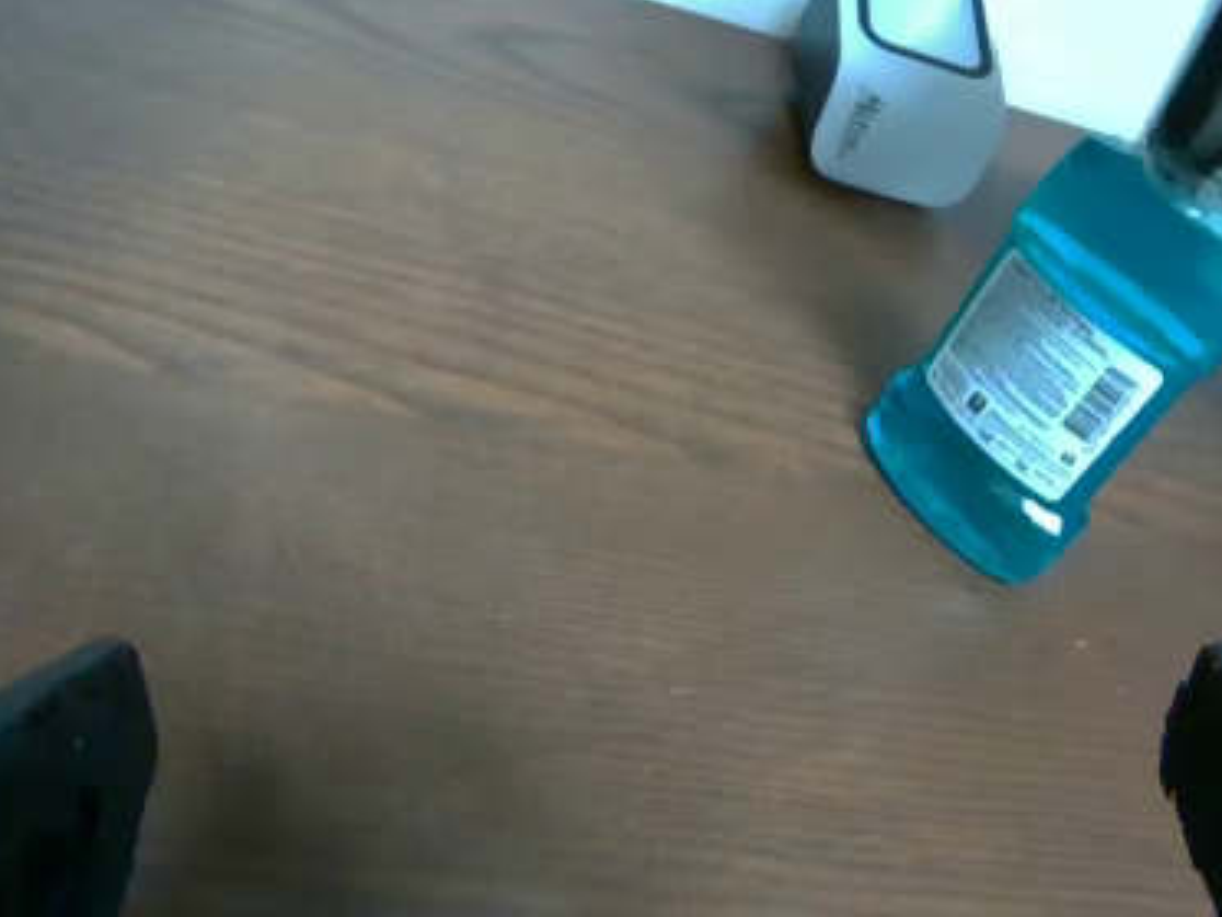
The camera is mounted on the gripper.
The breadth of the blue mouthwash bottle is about 6 cm.
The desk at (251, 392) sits 31 cm from the camera.
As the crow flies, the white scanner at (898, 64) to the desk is 32 cm.
